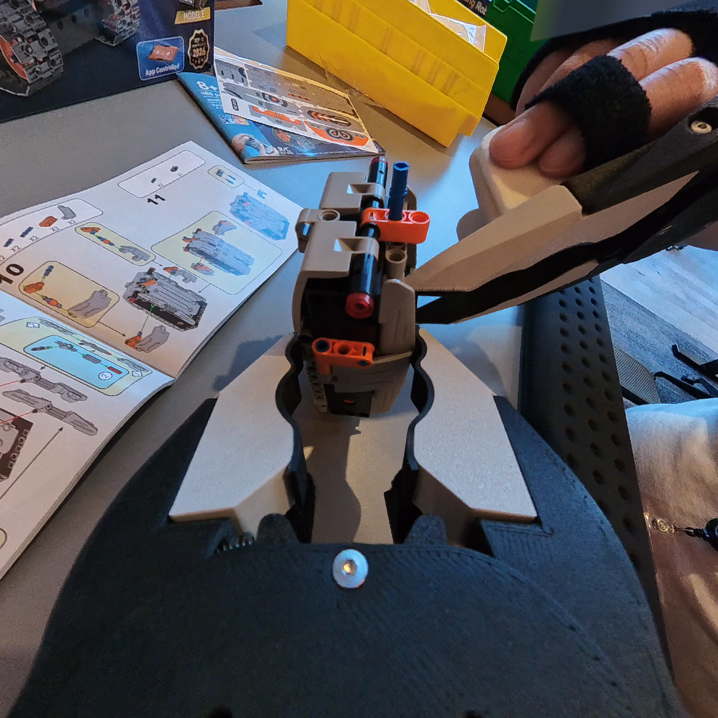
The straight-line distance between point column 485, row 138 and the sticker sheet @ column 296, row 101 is 13 inches.
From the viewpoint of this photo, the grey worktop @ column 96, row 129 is 9 inches away.
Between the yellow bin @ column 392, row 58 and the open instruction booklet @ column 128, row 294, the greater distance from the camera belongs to the yellow bin.
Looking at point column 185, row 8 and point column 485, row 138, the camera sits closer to point column 485, row 138.
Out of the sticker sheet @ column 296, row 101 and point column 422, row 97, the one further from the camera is point column 422, row 97.
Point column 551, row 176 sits 5 inches from the camera.
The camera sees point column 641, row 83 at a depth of 4 inches.
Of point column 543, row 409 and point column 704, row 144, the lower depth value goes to point column 704, row 144.
